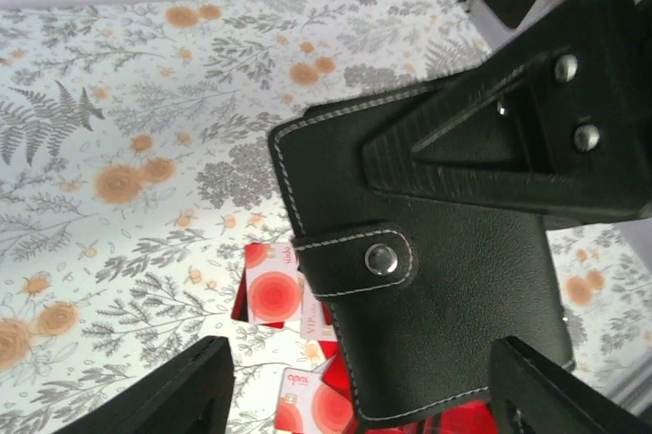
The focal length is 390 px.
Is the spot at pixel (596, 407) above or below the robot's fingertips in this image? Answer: below
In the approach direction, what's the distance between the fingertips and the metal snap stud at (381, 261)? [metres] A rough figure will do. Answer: 0.04 meters
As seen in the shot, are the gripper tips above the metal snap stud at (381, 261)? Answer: no
